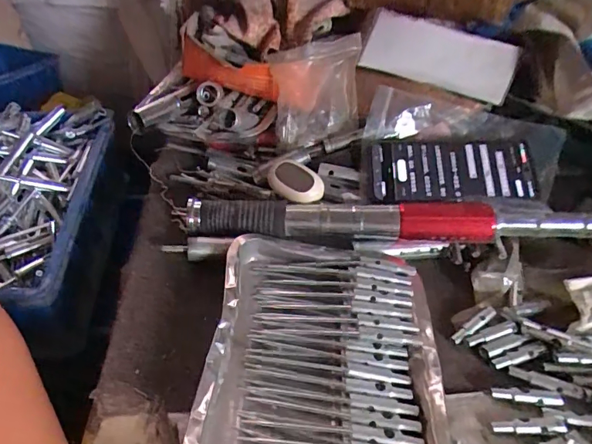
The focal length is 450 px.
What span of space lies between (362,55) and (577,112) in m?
0.234

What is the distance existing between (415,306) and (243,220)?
18.3 centimetres

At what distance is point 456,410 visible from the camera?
0.377 m

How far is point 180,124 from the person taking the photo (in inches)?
21.57

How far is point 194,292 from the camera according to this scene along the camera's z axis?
1.442 feet

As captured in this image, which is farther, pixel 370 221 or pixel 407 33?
pixel 407 33

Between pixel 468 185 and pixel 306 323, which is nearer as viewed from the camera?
pixel 306 323

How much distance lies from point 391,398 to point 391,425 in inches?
0.84

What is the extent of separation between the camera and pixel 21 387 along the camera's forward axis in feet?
0.955

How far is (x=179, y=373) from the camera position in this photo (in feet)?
1.217

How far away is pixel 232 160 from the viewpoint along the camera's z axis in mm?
564

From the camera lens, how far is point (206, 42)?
0.547 meters

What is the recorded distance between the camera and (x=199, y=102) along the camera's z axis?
1.792ft

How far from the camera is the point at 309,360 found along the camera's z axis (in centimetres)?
38.3

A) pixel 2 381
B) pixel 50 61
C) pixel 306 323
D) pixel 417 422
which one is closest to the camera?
pixel 2 381

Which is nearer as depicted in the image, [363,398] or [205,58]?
[363,398]

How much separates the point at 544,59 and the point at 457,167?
0.199 metres

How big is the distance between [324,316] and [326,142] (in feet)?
0.731

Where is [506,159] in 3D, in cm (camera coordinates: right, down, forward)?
(21.5, -6.5, 50.5)

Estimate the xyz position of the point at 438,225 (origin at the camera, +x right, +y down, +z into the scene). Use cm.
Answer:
(13.7, 0.3, 46.9)

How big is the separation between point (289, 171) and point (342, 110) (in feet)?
0.493

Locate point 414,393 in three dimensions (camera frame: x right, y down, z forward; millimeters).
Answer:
(90, 134, 366)

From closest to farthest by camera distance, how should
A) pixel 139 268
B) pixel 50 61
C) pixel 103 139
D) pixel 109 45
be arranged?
pixel 139 268 → pixel 103 139 → pixel 109 45 → pixel 50 61
